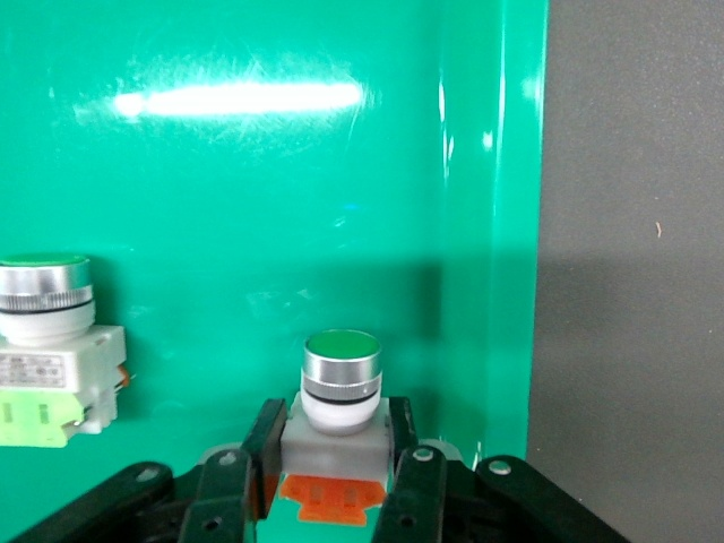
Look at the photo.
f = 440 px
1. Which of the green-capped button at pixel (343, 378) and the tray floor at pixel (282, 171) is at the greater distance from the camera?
tray floor
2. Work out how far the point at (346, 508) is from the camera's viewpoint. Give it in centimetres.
14.4
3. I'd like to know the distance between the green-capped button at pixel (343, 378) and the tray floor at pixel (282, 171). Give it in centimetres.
7.5
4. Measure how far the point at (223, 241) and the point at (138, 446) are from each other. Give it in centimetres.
9.2
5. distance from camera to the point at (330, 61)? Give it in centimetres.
14.8
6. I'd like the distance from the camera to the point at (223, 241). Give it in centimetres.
16.0
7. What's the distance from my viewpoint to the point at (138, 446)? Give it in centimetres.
17.6
